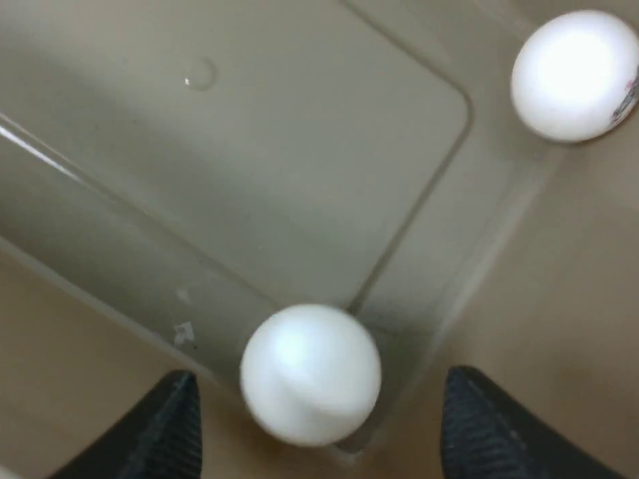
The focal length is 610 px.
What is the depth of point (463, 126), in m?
0.217
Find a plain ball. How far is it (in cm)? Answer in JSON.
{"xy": [310, 375], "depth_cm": 17.0}
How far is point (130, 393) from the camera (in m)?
0.164
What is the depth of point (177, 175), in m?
0.202
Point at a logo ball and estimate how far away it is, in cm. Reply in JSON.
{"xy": [578, 74], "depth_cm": 18.4}
